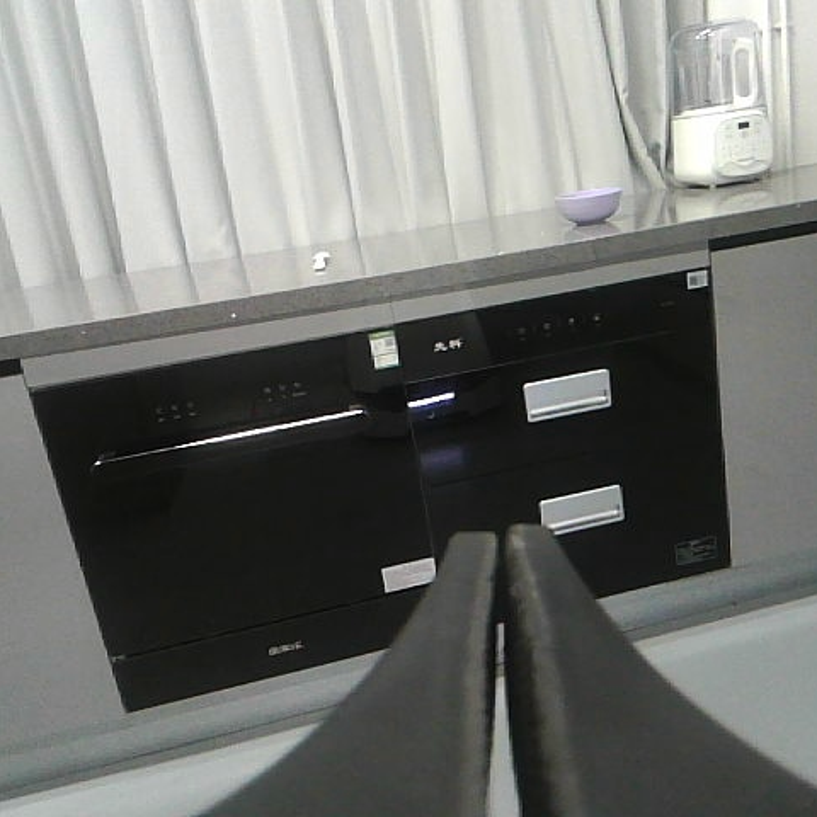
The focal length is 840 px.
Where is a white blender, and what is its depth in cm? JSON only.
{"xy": [717, 104], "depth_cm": 200.3}
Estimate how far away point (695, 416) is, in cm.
162.9
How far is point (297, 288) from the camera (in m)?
1.411
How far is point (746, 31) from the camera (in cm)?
196.0
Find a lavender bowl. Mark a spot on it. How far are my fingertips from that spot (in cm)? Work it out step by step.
Where the fingertips would meet: pixel (498, 585), depth ≈ 12.0 cm
Lavender bowl: pixel (589, 205), depth ≈ 161.8 cm
Ahead = object depth - fingertip depth = 161.8 - 12.0 = 149.8 cm
Right of the fingertips ≈ 17.8 cm
Down from the fingertips ≈ -35.5 cm
Straight-line distance = sqrt(ahead^2 + right^2 + down^2) = sqrt(149.8^2 + 17.8^2 + (-35.5)^2) = 155.0 cm
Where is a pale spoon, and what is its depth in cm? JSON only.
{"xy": [322, 262], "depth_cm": 160.5}
